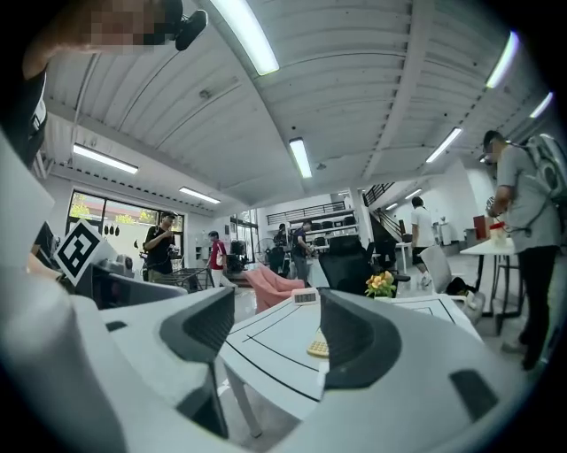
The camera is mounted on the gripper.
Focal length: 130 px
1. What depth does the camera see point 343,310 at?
approx. 0.2 feet
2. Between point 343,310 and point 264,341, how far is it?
approx. 1.5 feet
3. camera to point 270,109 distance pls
approx. 4.8 feet
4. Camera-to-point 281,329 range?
approx. 1.4 feet
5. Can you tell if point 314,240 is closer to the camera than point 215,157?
no
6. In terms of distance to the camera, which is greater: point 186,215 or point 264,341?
point 186,215
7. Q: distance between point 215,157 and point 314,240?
approx. 9.7 feet
